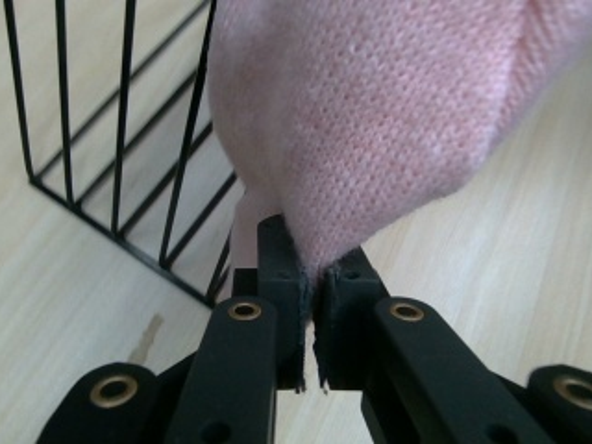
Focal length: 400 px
Q: How much more distant from the viewpoint is the spot at pixel 206,237 than the spot at pixel 456,345?
A: The gap is 163 mm.
Q: Guess how far the spot at pixel 296,82 is from the lens.
A: I'd estimate 82 mm.
Q: In this picture, how far from the camera is the spot at pixel 150,324?
A: It's 209 mm away.
Q: Work out how far the spot at pixel 295,69 is from the camera's viewpoint.
A: 86 mm, roughly.
